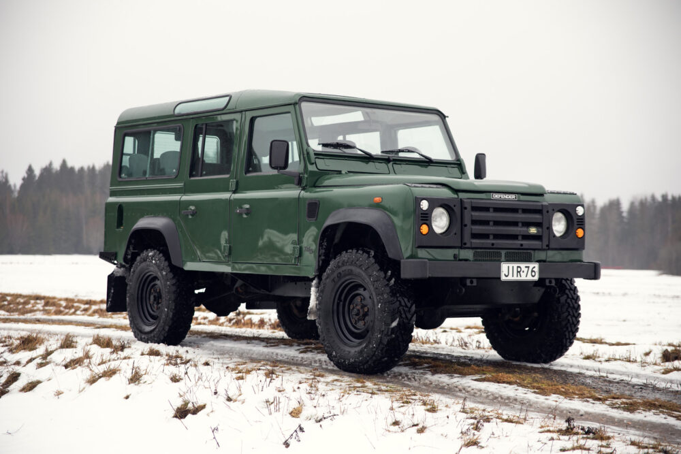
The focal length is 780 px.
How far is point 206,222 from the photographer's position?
877 cm

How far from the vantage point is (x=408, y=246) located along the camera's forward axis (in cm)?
643

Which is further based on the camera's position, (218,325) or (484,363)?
(218,325)

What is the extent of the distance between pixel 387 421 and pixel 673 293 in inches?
855

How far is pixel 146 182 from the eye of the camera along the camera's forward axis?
32.4 feet

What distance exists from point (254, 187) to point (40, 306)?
938 centimetres

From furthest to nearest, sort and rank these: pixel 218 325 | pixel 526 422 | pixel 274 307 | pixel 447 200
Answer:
pixel 218 325 → pixel 274 307 → pixel 447 200 → pixel 526 422

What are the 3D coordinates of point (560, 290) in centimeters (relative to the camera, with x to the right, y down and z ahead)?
(215, 62, 766)

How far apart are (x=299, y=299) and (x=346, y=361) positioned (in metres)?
2.39

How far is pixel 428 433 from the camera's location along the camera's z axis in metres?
5.05

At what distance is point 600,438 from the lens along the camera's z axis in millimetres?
4812

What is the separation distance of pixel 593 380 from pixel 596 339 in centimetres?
337

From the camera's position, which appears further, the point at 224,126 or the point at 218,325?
the point at 218,325

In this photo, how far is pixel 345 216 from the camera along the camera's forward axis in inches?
271

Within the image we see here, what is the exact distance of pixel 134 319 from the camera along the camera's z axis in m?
9.71

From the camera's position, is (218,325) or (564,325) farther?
(218,325)

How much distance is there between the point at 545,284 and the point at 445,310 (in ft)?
3.22

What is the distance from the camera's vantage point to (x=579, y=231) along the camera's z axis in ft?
24.4

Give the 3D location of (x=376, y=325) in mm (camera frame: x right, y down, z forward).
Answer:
(300, 829, 6566)

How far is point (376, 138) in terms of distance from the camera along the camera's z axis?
8.27 meters

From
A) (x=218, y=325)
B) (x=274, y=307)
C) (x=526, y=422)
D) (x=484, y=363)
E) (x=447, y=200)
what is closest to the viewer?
(x=526, y=422)

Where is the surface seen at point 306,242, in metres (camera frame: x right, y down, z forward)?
(-0.32, 0.15, 7.49)

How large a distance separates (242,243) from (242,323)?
4945 millimetres
